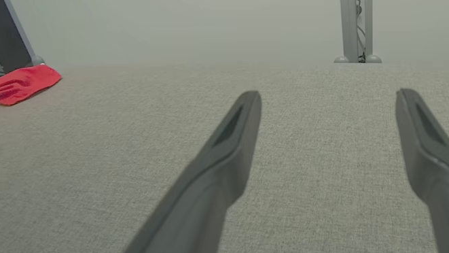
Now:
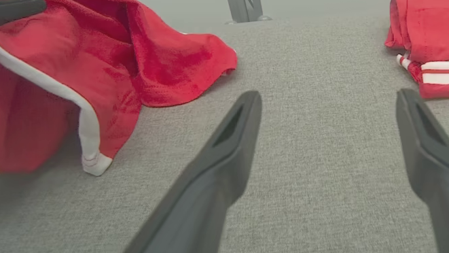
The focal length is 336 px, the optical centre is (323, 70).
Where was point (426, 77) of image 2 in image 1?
out of view
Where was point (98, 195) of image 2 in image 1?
[271, 211]
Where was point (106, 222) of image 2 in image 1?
[282, 237]
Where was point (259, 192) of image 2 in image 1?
[420, 239]
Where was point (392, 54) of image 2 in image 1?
out of view
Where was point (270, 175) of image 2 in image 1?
[428, 224]
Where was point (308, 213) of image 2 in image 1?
out of view
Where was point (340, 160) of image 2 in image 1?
out of view
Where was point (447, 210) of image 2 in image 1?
on the gripper
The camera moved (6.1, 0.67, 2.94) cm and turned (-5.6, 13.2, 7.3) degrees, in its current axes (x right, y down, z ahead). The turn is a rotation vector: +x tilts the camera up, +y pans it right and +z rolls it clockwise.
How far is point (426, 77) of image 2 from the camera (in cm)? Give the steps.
Same point in image 1: out of view, so can't triangulate
Estimated depth: about 26.5 cm
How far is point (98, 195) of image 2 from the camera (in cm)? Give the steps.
Same point in image 1: (271, 211)
Lens distortion: small
With the camera's turn undone = (271, 211) rotated by (5.6, -13.2, -7.3) degrees = (208, 191)
Parallax in x = 208 - 98 = 110 px
Pixels from centre = 208 - 323 = -115 px
Depth = (focal length * move right - pixels from centre * move ahead) / parallax = (336 * 6.1 - (-115) * 2.94) / 110 = (2049.6 - (-338.1)) / 110 = 2387.7 / 110 = 21.7 cm
